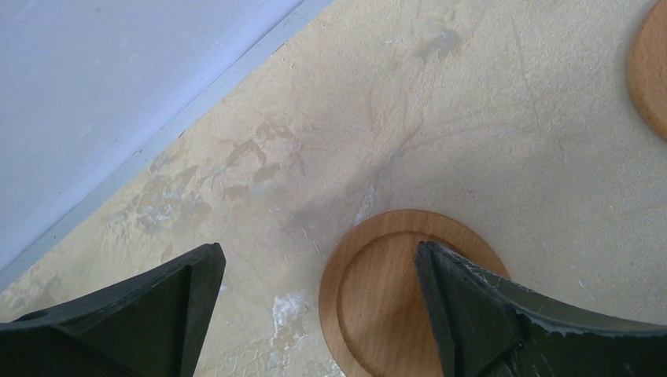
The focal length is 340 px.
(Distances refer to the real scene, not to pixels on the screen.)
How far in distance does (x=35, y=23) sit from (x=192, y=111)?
3.47 inches

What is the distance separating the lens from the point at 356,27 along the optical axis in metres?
0.19

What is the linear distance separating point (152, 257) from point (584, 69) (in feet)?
0.87

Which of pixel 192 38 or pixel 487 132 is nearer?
pixel 487 132

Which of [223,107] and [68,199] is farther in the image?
[68,199]

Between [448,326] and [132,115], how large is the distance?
0.25 metres

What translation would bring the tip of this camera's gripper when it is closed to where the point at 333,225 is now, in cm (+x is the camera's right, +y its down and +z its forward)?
(0.5, -0.7, 3.2)

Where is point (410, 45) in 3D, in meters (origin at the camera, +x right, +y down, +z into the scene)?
(0.038, -0.078, 0.180)

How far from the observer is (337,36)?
19.8 centimetres

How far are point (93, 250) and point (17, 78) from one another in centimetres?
12.4

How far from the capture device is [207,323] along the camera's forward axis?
5.04 inches

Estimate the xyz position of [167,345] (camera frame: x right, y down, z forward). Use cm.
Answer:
(-5.0, 4.5, 9.8)

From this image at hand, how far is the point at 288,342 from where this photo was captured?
0.588 feet

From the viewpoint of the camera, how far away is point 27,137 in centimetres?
22.0

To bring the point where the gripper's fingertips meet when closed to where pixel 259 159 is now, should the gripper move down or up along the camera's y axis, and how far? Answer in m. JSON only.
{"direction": "up", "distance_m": 0.044}

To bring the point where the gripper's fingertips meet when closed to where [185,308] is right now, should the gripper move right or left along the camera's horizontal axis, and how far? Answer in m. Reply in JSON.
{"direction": "left", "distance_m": 0.042}

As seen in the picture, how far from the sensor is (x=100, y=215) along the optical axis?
25.4cm

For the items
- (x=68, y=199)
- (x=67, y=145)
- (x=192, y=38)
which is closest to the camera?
(x=192, y=38)

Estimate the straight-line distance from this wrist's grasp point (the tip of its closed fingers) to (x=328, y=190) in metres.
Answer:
0.04

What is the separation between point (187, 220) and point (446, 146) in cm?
16.6

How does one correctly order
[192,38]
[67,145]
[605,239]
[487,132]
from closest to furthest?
1. [605,239]
2. [487,132]
3. [192,38]
4. [67,145]

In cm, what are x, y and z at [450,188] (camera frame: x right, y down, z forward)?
(5.3, -0.2, 16.0)

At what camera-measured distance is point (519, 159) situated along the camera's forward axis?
0.495 feet

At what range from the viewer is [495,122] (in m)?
0.16

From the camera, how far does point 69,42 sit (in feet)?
0.61

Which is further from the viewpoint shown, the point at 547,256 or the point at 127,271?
the point at 127,271

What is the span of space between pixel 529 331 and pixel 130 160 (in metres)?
0.28
